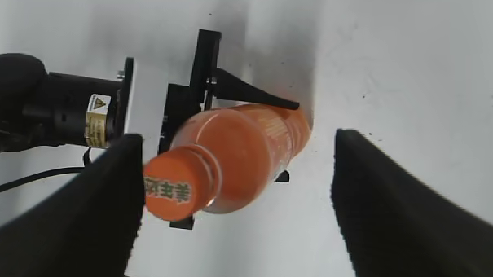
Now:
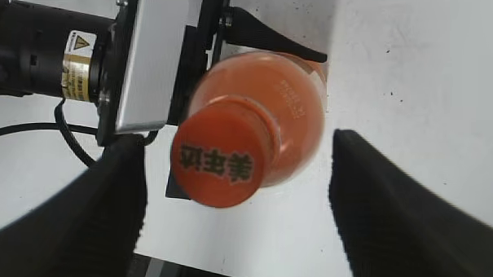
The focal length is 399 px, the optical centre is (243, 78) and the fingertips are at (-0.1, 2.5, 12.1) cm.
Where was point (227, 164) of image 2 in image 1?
[174, 191]
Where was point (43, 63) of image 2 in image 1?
[71, 120]
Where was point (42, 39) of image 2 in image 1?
[70, 102]
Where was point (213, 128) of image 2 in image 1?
[165, 165]
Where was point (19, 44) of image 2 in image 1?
[53, 106]
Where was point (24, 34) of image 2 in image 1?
[57, 98]
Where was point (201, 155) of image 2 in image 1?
[158, 185]
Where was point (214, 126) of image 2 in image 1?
[165, 163]
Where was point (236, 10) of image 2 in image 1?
[220, 71]
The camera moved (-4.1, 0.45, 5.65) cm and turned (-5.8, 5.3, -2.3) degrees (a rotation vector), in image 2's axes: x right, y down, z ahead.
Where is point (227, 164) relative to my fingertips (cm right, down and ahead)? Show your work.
Match in image 1: (174, 191)
Lens distortion: small
Corrected for the turn = (174, 191) rotated by (5.8, -5.3, 2.3) degrees = (134, 147)
Disparity in x = 134 - 227 = -93 px
Pixels from centre = 134 - 243 = -109 px
Depth = (focal length * move right - pixels from centre * move ahead) / disparity = (399 * (-4.1) - (-109) * 5.65) / (-93) = (-1635.9 - (-615.85)) / (-93) = -1020.05 / (-93) = 11.0 cm
Right of the camera = (x - centre x) * depth / focal length = (227 - 243) * 11.0 / 399 = -0.4 cm
Down from the camera = (y - centre y) * depth / focal length = (164 - 78) * 11.0 / 399 = 2.4 cm
Offset = (right, down, depth) - fingertips = (-0.4, 2.4, 11.0) - (-0.1, 2.5, 12.1) = (-0.3, -0.1, -1.1) cm
Between the fingers? yes
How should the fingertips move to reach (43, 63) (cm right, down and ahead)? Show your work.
Match in image 1: (71, 120)
Lens distortion: small
Corrected for the turn = (71, 120) rotated by (5.8, -5.3, 2.3) degrees = (25, 72)
Disparity in x = 25 - 43 = -18 px
Pixels from centre = 25 - 243 = -218 px
Depth = (focal length * move right - pixels from centre * move ahead) / disparity = (399 * (-4.1) - (-218) * 5.65) / (-18) = (-1635.9 - (-1231.7)) / (-18) = -404.2 / (-18) = 22.5 cm
Right of the camera = (x - centre x) * depth / focal length = (43 - 243) * 22.5 / 399 = -11.3 cm
Down from the camera = (y - centre y) * depth / focal length = (63 - 78) * 22.5 / 399 = -0.8 cm
Offset = (right, down, depth) - fingertips = (-11.3, -0.8, 22.5) - (-0.1, 2.5, 12.1) = (-11.2, -3.3, 10.4) cm
Between the fingers? no
